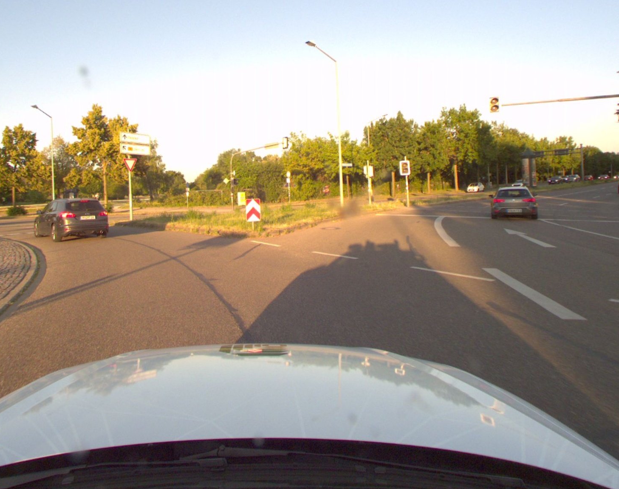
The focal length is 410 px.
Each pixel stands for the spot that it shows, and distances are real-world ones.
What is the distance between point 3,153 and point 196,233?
109 feet

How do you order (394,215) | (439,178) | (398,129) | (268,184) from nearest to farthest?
1. (394,215)
2. (268,184)
3. (398,129)
4. (439,178)

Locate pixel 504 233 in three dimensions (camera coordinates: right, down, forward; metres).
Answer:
(5.91, -0.46, 13.95)

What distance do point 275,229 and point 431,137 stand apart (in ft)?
174

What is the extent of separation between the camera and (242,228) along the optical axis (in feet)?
47.3

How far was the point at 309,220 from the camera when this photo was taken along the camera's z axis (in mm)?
17514

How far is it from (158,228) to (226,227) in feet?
15.4

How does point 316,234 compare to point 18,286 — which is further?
point 316,234

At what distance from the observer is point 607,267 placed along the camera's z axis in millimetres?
8263

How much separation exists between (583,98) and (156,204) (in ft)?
141

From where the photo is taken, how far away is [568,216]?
66.5 ft

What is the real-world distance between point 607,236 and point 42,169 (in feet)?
140

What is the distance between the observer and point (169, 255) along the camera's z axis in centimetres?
984

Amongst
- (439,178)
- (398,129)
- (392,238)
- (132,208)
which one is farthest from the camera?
(439,178)

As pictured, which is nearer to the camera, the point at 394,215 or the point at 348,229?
the point at 348,229

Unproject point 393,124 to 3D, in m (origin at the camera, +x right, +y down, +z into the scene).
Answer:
(10.31, -15.10, 52.68)

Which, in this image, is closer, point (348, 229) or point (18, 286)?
point (18, 286)

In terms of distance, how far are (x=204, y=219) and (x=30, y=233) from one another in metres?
7.58

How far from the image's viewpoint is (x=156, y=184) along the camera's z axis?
65847 millimetres

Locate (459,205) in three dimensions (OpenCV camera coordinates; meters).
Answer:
(9.82, -2.75, 29.53)

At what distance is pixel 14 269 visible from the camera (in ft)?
24.8

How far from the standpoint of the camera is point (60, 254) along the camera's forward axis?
32.4 ft

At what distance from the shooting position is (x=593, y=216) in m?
20.0
